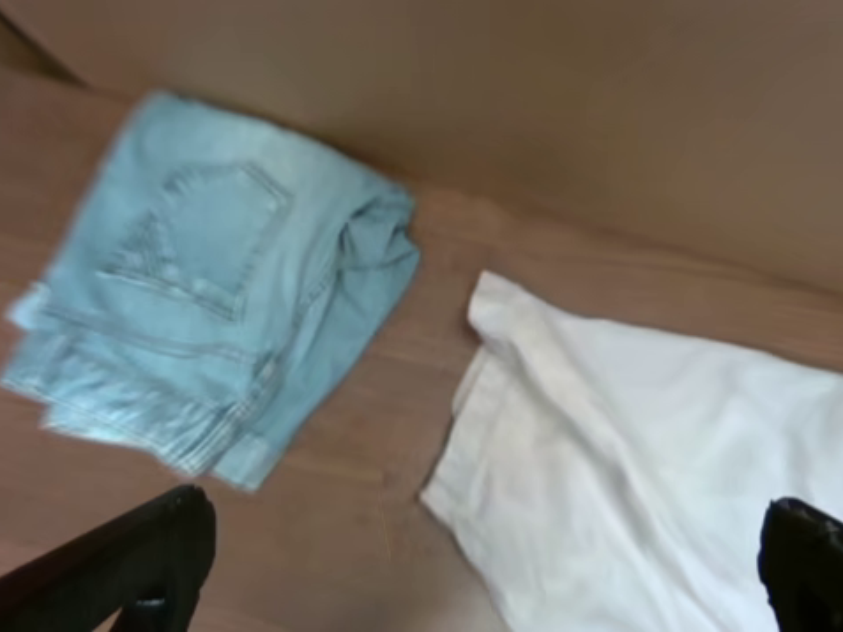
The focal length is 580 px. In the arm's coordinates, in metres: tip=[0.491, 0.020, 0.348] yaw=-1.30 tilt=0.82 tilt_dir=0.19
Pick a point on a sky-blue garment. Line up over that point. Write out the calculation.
Sky-blue garment: at (212, 299)
Where the gripper would land: (446, 528)
Error right in the picture: about -0.182 m
Error up in the picture: about 0.159 m
Picture right, in the arm's axes = (cos(yaw), sin(yaw)) = (cos(-1.30), sin(-1.30)) = (0.267, -0.964)
Picture up, in the arm's axes = (-sin(yaw), cos(yaw)) = (0.964, 0.267)
Move = error right * picture right + error up * picture up = -0.182 * (0.267, -0.964) + 0.159 * (0.964, 0.267) = (0.105, 0.218) m
New position = tip + move = (0.491, 0.020) + (0.105, 0.218) = (0.596, 0.238) m
Distance to move = sqrt(0.105^2 + 0.218^2) = 0.242 m
Lined up already (within 0.02 m)? 0.242 >= 0.02, so no
